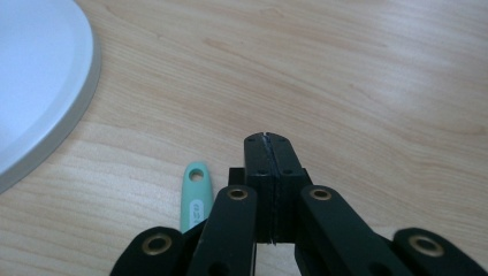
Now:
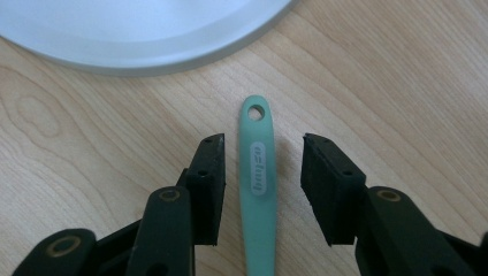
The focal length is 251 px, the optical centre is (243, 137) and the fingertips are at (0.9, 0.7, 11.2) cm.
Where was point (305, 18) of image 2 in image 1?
[94, 121]
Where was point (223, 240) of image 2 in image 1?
out of view
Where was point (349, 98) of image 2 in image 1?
[149, 163]
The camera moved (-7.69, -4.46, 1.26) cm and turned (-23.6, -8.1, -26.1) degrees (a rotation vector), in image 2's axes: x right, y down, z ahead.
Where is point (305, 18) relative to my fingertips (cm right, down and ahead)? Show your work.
Same point in image 1: (94, 121)
Lens distortion: small
Corrected for the turn = (94, 121) rotated by (23.6, 8.1, 26.1) degrees = (165, -50)
Parallax in x = 165 - 305 = -140 px
Pixels from centre = 165 - 243 = -78 px
Depth = (focal length * move right - pixels from centre * move ahead) / parallax = (251 * (-7.69) - (-78) * 1.26) / (-140) = (-1930.19 - (-98.28)) / (-140) = -1831.91 / (-140) = 13.1 cm
Right of the camera = (x - centre x) * depth / focal length = (305 - 243) * 13.1 / 251 = 3.2 cm
Down from the camera = (y - centre y) * depth / focal length = (18 - 137) * 13.1 / 251 = -6.2 cm
Offset = (right, down, depth) - fingertips = (3.2, -6.2, 13.1) - (0.9, 0.7, 11.2) = (2.3, -6.9, 1.9) cm
Between the fingers? no
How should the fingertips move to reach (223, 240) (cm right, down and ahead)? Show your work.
Same point in image 1: out of view, so can't triangulate
Estimated depth ≈ 12.3 cm
Right of the camera = (x - centre x) * depth / focal length = (223 - 243) * 12.3 / 251 = -1.0 cm
Down from the camera = (y - centre y) * depth / focal length = (240 - 137) * 12.3 / 251 = 5.0 cm
Offset = (right, down, depth) - fingertips = (-1.0, 5.0, 12.3) - (0.9, 0.7, 11.2) = (-1.9, 4.3, 1.1) cm
Between the fingers? no
